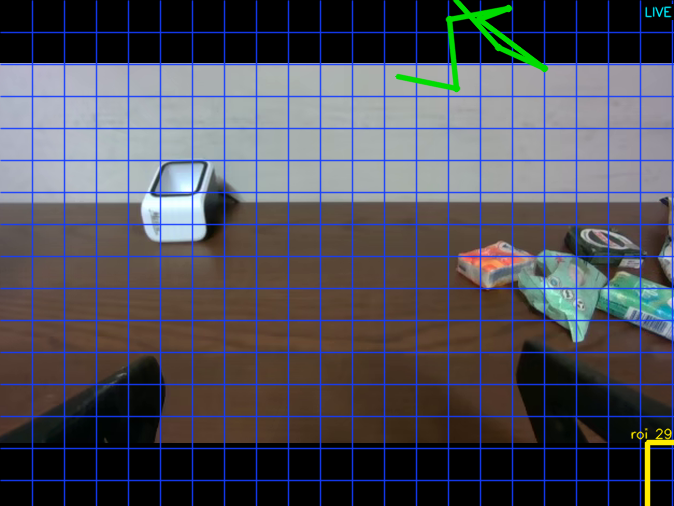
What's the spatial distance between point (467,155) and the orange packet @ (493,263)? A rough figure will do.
About 0.24 meters apart.
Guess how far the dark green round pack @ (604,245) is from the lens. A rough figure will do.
Roughly 0.44 meters from the viewpoint.
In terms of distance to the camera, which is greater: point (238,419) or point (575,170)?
Point (575,170), I'd say.
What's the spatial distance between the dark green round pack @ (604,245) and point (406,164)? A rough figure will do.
Estimated: 0.29 meters.
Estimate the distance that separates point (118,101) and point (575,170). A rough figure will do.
Looks like 0.74 meters.
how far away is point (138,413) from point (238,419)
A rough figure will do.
0.21 meters
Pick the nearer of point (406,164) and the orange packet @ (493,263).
The orange packet @ (493,263), by the look of it.
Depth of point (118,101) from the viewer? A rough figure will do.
0.52 meters or so.
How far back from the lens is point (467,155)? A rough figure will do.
The camera is 0.56 meters from point (467,155).
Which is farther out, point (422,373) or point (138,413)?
Point (422,373) lies farther out.
